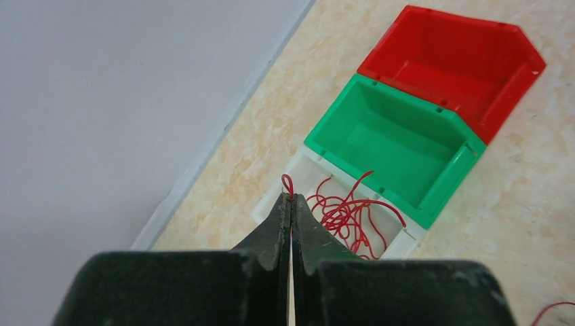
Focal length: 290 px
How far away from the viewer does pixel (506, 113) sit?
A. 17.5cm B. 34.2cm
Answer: B
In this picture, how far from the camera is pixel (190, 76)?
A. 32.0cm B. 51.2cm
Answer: B
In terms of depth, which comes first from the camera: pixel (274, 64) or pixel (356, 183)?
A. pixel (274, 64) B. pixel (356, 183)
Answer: B
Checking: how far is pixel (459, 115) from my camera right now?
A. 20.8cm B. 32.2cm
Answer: B
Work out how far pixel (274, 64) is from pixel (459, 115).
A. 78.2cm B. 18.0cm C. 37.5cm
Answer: C
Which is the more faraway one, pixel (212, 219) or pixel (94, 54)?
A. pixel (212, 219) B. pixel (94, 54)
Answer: A
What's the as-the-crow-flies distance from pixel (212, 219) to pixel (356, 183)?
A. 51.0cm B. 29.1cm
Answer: B
